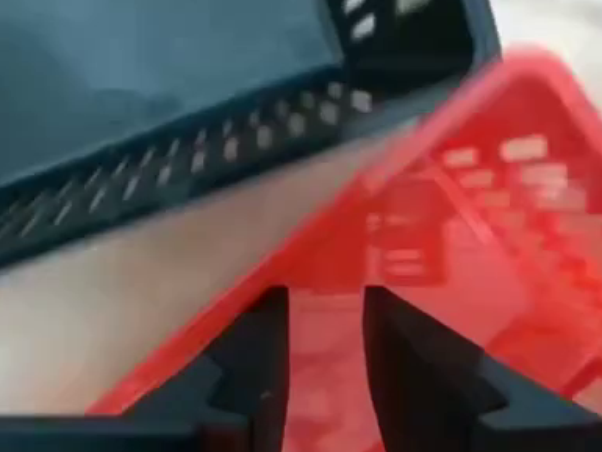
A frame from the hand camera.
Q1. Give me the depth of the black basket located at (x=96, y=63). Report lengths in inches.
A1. About 5.1in from the camera.

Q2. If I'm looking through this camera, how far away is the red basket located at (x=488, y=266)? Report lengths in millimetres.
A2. The red basket located at (x=488, y=266) sits about 148mm away.

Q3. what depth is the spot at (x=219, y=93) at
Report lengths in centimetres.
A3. It's 13.4cm away.

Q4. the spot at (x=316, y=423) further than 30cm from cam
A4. no

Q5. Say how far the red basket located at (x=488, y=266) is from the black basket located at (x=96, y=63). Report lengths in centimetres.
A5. Estimated: 12.2cm.

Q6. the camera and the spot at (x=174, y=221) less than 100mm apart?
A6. no

